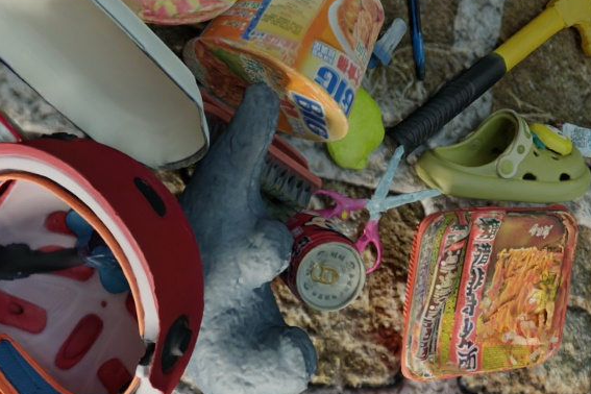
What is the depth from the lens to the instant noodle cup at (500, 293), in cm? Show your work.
Opposite edges: (405, 291), (569, 291)
Actual size across the line of sight ≈ 15.6 cm
Size in pixels = 569 - 405 = 164 px
Focal length ≈ 960 px
Depth = focal length * actual size / size in pixels = 960 * 15.6 / 164 = 91.3 cm
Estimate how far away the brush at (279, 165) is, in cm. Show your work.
Opposite edges: (201, 89), (306, 209)
Actual size across the line of sight ≈ 13.6 cm
Size in pixels = sqrt((306 - 201)^2 + (209 - 89)^2) = 159 px
Depth = focal length * actual size / size in pixels = 960 * 13.6 / 159 = 82.1 cm
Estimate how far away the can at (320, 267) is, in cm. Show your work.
Opposite edges: (322, 216), (322, 311)
Actual size across the line of sight ≈ 8.2 cm
Size in pixels = 311 - 216 = 95 px
Depth = focal length * actual size / size in pixels = 960 * 8.2 / 95 = 82.9 cm
